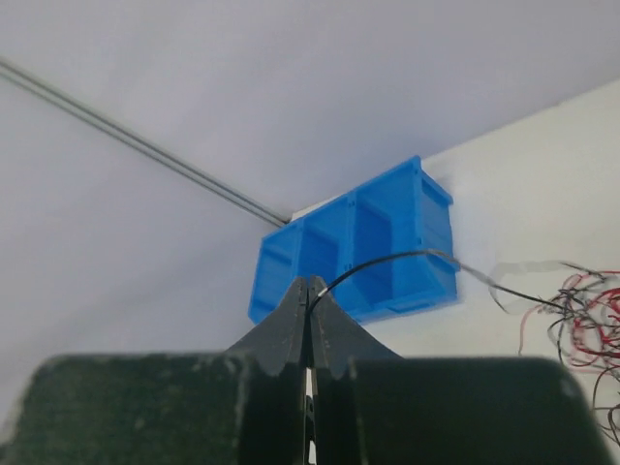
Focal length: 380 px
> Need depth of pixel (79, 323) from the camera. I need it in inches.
29.8 in
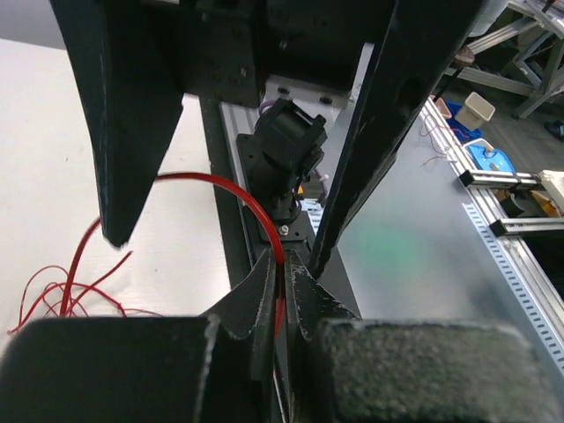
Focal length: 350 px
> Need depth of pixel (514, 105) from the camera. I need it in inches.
135.4 in
